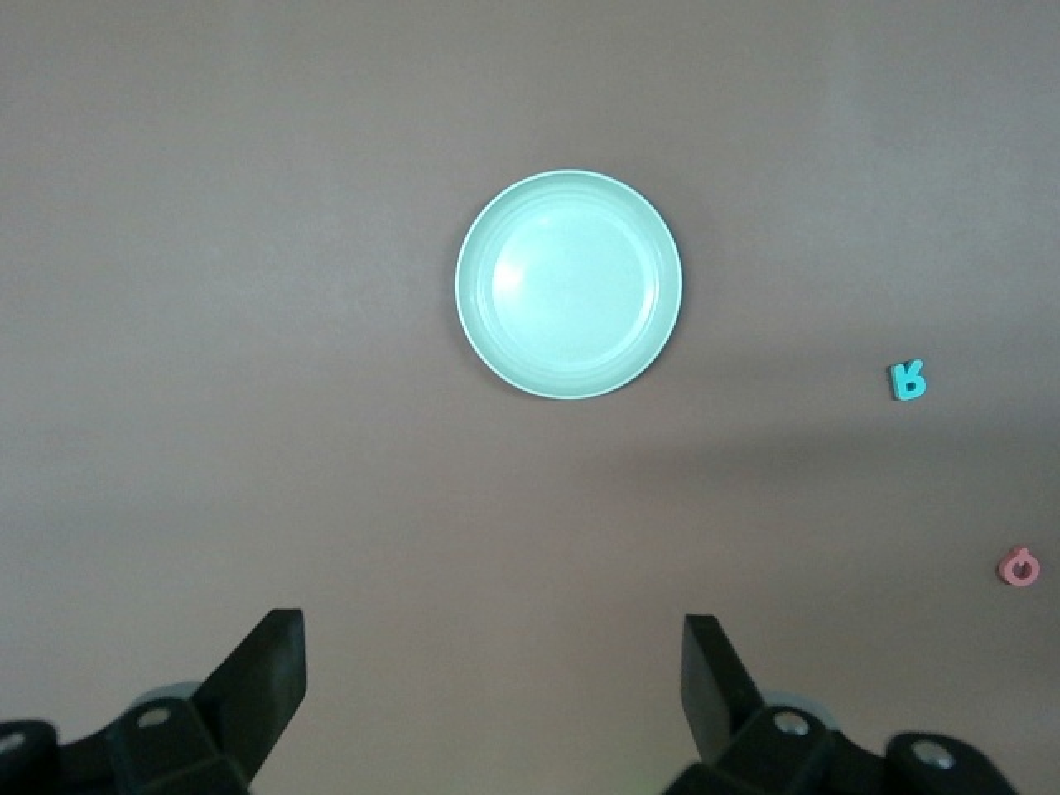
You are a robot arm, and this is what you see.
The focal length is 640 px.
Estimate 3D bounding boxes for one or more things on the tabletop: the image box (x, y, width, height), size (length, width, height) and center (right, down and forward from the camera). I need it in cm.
1. mint green plate: [455, 171, 227, 228]; [19.5, 19.4, 2.1]; [3.4, -10.0, 58.0] cm

